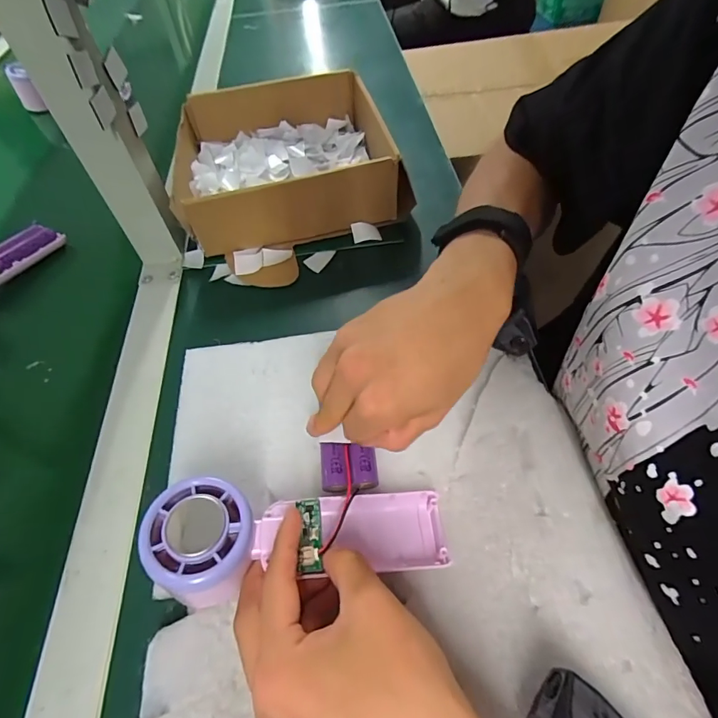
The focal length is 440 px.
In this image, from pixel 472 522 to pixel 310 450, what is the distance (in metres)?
0.114

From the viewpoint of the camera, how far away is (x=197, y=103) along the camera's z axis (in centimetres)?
48.8

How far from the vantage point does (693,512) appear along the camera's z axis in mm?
205

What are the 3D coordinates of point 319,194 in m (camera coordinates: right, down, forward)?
(-0.037, -0.153, 0.396)

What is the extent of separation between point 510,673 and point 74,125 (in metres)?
0.457

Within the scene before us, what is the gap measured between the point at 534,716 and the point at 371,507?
12.0 centimetres

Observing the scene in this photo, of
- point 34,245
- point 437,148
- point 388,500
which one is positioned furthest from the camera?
point 437,148

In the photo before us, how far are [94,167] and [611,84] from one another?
378mm

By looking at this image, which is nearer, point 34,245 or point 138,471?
point 138,471

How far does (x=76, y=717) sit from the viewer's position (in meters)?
0.246

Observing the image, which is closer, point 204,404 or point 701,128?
point 701,128

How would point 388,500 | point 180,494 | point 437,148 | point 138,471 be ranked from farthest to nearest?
point 437,148 > point 138,471 > point 388,500 > point 180,494

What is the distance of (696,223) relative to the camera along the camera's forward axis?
0.649ft

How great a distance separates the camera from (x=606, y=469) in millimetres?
256

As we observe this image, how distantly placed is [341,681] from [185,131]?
1.636ft

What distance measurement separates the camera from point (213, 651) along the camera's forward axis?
0.247 meters

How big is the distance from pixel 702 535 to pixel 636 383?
0.231 ft

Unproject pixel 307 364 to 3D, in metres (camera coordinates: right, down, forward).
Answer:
(-0.041, 0.003, 0.344)

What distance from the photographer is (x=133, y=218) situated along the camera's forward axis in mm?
395

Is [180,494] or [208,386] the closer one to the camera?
[180,494]

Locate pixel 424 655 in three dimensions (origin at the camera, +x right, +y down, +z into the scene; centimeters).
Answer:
(2.7, 12.2, 19.1)

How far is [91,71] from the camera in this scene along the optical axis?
0.293 meters

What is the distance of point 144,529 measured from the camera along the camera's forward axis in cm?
22.9
